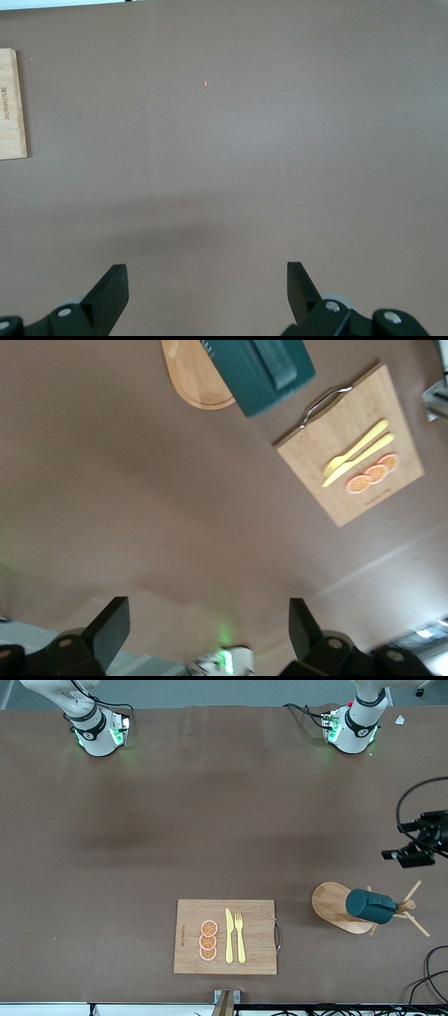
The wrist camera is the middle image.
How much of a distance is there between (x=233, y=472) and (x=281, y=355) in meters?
0.38

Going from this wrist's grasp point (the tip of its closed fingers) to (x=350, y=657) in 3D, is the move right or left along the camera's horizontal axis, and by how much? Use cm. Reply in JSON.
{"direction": "right", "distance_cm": 5.5}

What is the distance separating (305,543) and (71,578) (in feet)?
2.12

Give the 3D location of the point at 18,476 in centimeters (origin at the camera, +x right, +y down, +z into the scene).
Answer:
(-39.4, -6.5, 50.8)

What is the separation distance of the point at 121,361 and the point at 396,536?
34.18 inches

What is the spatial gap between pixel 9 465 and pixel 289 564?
0.72 meters

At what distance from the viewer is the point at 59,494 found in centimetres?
54.7

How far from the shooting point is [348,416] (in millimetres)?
531

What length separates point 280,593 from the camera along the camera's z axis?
0.93m

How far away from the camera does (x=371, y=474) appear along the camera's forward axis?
636 millimetres

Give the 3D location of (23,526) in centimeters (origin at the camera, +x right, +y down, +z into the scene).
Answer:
(-43.8, 3.4, 58.1)

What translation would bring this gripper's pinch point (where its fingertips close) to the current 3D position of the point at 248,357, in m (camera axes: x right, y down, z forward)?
(0.029, -0.187, 0.054)

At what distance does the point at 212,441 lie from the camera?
21.02 inches

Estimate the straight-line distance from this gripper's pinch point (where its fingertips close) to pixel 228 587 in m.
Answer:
0.71

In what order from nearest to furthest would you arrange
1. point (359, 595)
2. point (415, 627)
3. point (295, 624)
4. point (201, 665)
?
1. point (295, 624)
2. point (359, 595)
3. point (201, 665)
4. point (415, 627)

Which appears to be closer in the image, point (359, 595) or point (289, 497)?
point (289, 497)

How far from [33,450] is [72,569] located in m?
0.33

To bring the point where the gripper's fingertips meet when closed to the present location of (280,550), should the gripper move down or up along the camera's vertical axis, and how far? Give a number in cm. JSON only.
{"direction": "down", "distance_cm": 5.4}

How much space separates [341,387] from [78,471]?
0.53 metres

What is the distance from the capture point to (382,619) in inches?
48.10

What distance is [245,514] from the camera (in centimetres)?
67.1

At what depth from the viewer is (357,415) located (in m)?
0.53

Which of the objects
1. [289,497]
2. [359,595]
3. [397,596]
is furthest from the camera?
[397,596]

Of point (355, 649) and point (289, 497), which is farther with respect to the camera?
point (289, 497)

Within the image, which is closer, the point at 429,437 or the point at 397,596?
the point at 429,437

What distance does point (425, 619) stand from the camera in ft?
4.29

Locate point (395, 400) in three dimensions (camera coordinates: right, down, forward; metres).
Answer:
(0.333, -0.217, 0.527)
